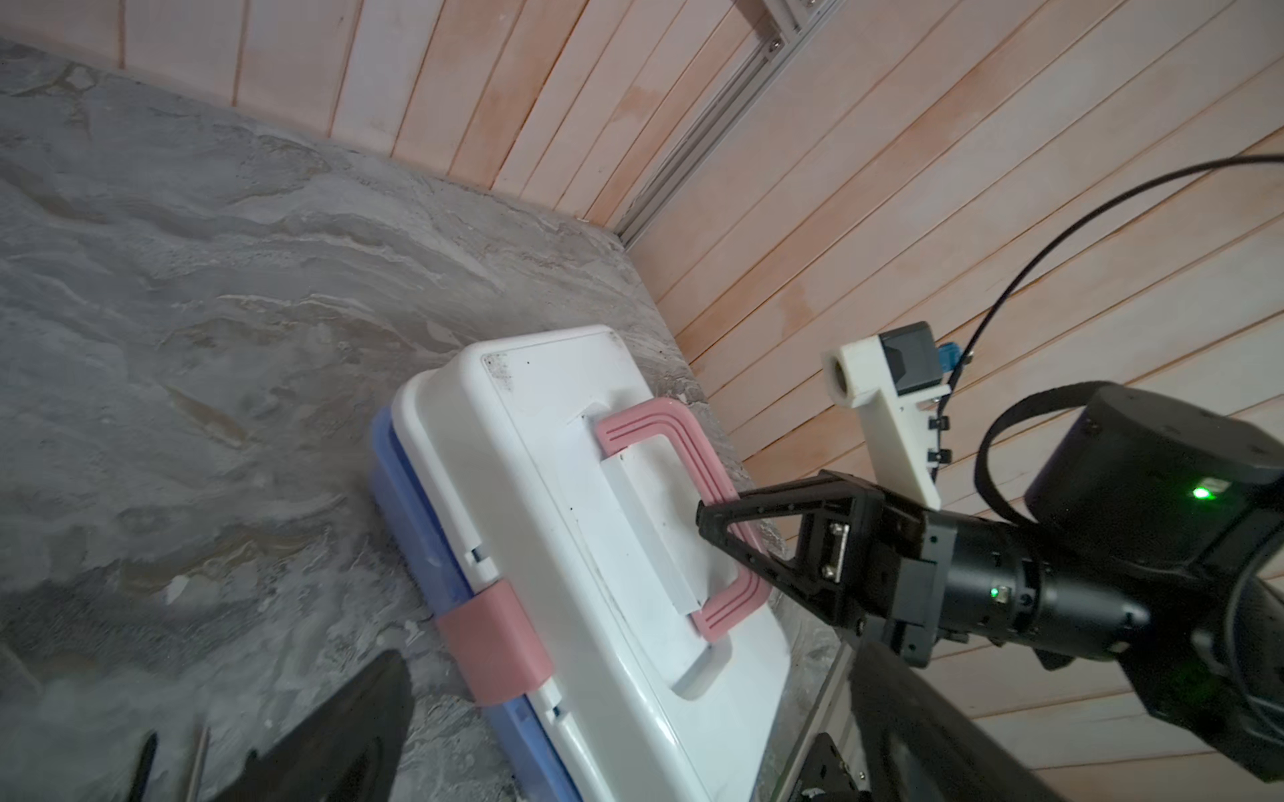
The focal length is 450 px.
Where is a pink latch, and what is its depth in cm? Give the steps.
Location: (488, 633)
Edges: (470, 599), (520, 694)
Apparent span = √((520 − 470)² + (694 − 599)²) = 107 px
Real span ≈ 5.1 cm
Depth = focal length × real span ÷ apparent span = 450 × 5.1 ÷ 107 = 21.4 cm
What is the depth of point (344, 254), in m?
0.397
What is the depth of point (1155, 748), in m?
0.514
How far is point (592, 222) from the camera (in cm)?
80.2
